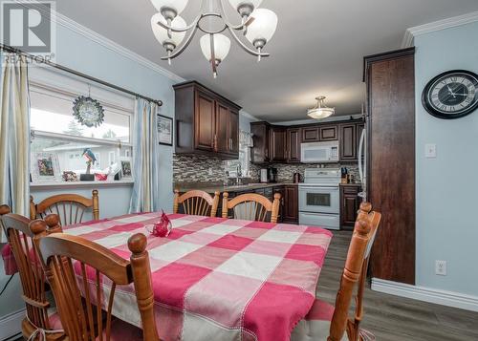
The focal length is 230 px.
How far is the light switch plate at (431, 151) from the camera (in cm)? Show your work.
Opposite edges: (430, 143), (430, 158)
Real size ~ 12.7 cm
Apparent size = 158 - 143 = 15 px
Depth = focal length * real size / apparent size = 230 * 12.7 / 15 = 194.7 cm
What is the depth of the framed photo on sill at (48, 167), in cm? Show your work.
Opposite edges: (31, 168), (60, 168)
Real size ~ 22.8 cm
Apparent size = 60 - 31 = 29 px
Depth = focal length * real size / apparent size = 230 * 22.8 / 29 = 180.8 cm
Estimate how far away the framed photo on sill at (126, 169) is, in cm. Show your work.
Opposite edges: (125, 157), (126, 177)
Real size ~ 20.6 cm
Apparent size = sqrt((126 - 125)**2 + (177 - 157)**2) = 20 px
Depth = focal length * real size / apparent size = 230 * 20.6 / 20 = 236.9 cm
